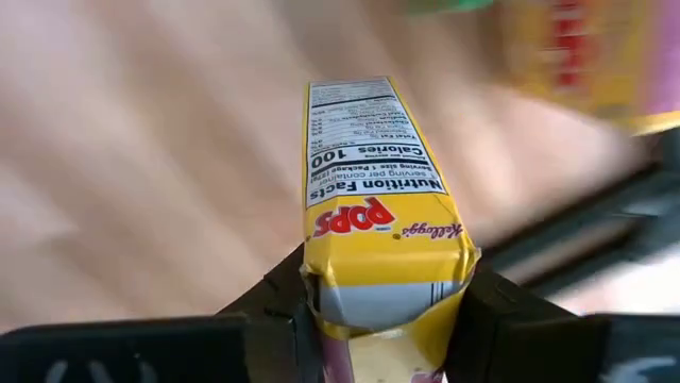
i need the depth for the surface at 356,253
Depth: 68 mm.
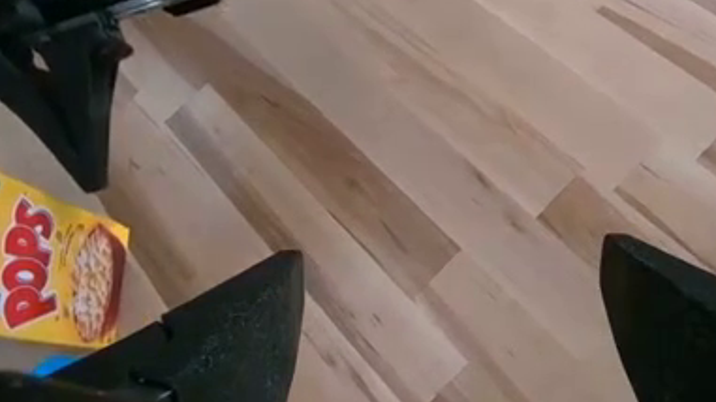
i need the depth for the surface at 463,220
Depth: 381 mm.
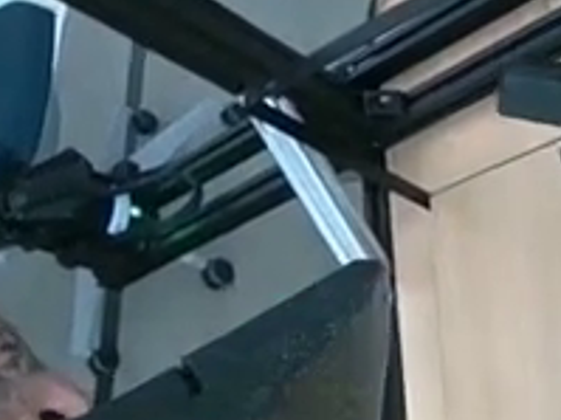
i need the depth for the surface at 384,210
Depth: 599 mm.
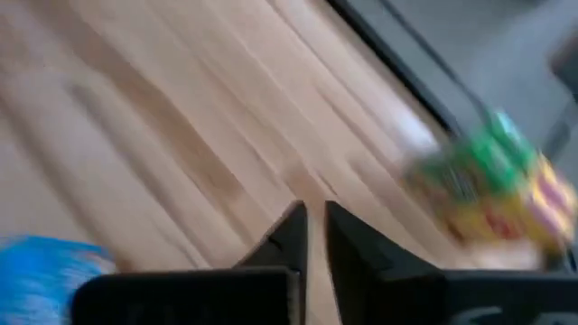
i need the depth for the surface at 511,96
Depth: 1928 mm.
